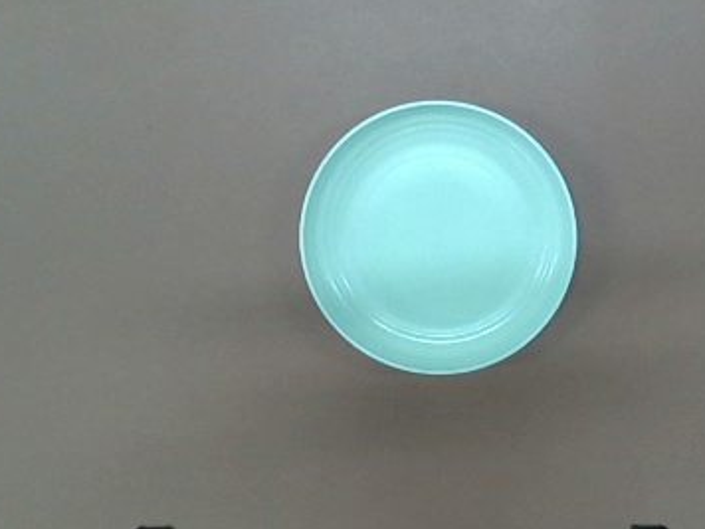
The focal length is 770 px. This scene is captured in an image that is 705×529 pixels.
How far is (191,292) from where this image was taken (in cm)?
60.1

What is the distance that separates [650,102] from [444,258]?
7.34 inches

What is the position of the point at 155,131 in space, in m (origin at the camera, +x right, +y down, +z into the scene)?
(-0.141, -0.097, 0.581)

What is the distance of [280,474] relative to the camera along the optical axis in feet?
2.031

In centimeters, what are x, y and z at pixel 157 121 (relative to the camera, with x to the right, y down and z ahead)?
(-14.0, -10.4, 57.9)

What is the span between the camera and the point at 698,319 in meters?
0.549

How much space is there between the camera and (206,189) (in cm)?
58.4

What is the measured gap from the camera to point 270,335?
0.599m

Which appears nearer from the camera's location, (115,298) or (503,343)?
(503,343)

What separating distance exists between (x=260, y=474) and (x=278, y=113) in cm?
28.1

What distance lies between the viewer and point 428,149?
0.549 meters

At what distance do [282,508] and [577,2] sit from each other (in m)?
0.445

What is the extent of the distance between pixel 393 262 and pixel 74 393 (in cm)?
27.2

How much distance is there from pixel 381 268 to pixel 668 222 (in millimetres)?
214

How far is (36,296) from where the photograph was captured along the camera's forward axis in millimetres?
619

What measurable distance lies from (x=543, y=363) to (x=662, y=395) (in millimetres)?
95

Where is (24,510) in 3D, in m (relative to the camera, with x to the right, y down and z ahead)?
(-0.261, 0.198, 0.656)

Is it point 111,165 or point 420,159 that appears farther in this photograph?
point 111,165

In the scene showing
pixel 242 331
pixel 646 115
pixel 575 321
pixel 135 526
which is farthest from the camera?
pixel 135 526

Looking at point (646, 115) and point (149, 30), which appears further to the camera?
point (149, 30)

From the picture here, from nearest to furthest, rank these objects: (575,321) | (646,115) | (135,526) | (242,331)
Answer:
(646,115)
(575,321)
(242,331)
(135,526)

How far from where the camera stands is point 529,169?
1.758 ft

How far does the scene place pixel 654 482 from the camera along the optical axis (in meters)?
0.577
